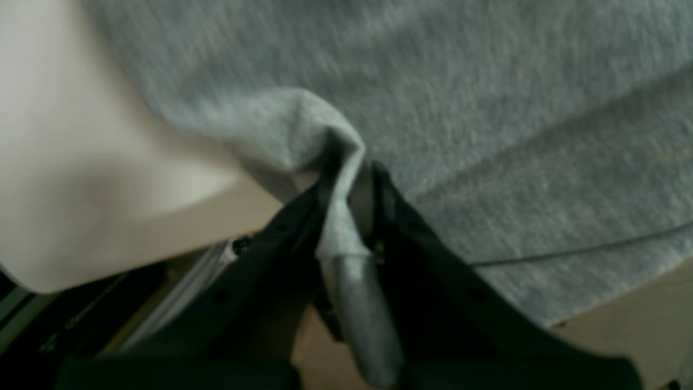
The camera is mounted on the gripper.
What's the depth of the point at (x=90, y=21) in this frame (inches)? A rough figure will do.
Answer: It's about 6in away.
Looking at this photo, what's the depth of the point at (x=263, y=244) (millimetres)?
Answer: 79mm or so.
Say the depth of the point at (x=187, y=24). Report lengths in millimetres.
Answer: 129mm, roughly.
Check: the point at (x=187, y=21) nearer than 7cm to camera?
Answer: no
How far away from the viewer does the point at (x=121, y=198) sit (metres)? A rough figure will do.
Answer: Maybe 0.19m.
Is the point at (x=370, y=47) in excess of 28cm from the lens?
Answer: no
